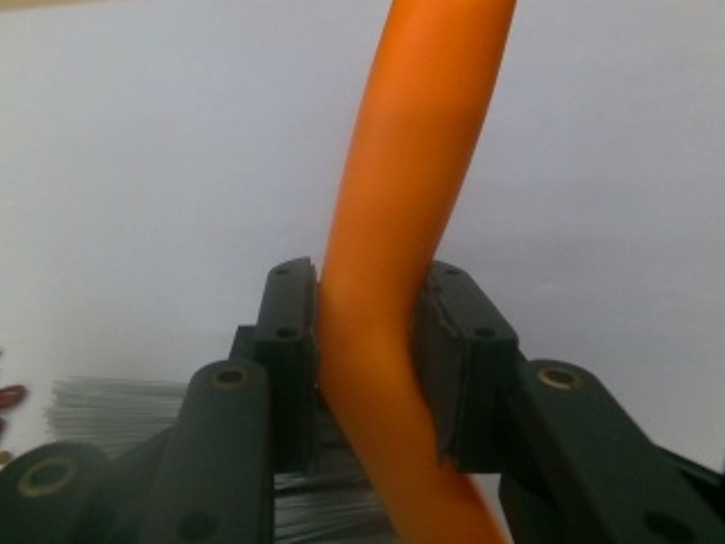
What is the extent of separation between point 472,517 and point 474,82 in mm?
73

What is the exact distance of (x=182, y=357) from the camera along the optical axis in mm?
168

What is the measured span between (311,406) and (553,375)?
3.6 cm

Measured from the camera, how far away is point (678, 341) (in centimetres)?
15.2

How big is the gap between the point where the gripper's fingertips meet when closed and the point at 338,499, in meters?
0.046

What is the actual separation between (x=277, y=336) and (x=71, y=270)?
16.4 centimetres

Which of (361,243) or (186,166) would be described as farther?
(186,166)

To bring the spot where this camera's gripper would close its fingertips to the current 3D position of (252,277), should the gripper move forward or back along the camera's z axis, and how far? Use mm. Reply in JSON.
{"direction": "forward", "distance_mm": 71}

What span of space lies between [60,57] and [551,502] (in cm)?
36.2

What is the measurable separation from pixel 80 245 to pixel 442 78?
0.612 ft

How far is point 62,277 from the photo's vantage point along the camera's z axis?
0.196 meters

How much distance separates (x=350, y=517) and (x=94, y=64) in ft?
0.990

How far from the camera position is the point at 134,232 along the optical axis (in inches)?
8.05

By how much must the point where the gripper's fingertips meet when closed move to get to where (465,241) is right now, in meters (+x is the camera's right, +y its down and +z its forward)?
(0.038, -0.019, 0.068)

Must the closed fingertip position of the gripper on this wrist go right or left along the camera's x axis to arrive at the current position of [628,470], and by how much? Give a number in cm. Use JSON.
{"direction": "right", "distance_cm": 3.0}

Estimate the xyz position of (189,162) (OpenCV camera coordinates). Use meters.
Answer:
(-0.082, -0.052, 0.225)

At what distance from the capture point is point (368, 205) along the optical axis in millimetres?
82

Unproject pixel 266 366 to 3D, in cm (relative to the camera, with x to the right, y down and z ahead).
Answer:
(-1.5, 1.4, 7.4)

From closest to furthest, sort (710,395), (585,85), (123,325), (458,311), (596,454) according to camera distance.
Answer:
(596,454) → (458,311) → (710,395) → (123,325) → (585,85)

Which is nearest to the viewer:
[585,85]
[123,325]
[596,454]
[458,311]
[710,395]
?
[596,454]

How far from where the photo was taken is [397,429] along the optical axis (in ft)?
0.290

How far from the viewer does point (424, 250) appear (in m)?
0.087

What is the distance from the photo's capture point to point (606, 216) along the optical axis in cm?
17.9

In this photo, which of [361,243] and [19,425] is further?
[19,425]

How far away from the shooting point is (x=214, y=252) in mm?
193

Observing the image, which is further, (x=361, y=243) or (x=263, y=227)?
(x=263, y=227)

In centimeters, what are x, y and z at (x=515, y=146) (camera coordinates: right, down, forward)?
(6.1, -5.0, 20.3)
